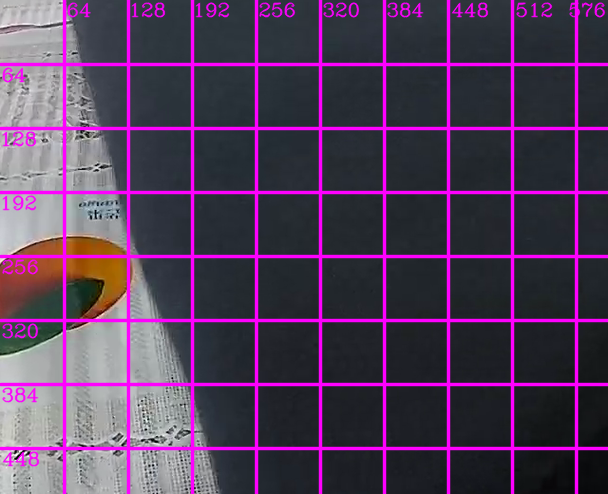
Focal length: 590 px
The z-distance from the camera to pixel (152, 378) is 5.7 inches.
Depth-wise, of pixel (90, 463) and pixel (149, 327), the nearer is pixel (90, 463).
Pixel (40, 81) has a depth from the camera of 10.7 inches.
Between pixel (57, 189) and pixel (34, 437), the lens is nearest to pixel (34, 437).
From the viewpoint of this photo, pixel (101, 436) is 5.1 inches away.
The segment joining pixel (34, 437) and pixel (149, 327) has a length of 1.8 inches.
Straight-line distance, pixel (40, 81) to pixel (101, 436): 8.4 inches.
